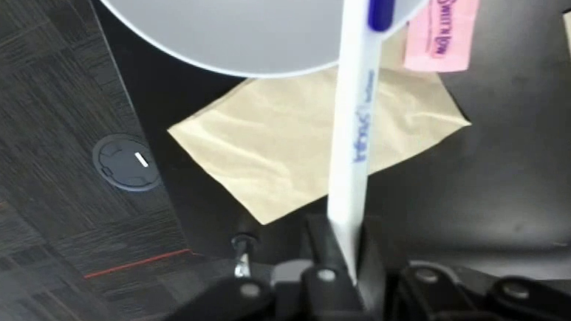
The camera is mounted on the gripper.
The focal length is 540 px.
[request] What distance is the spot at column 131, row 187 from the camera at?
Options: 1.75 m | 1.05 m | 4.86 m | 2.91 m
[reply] 1.75 m
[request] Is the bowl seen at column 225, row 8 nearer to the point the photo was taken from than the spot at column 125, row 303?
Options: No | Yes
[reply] Yes
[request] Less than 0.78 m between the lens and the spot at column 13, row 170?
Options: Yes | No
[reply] No
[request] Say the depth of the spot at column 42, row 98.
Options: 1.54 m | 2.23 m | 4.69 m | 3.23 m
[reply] 1.54 m
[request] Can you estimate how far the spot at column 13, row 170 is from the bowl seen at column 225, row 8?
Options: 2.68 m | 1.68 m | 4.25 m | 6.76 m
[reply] 1.68 m
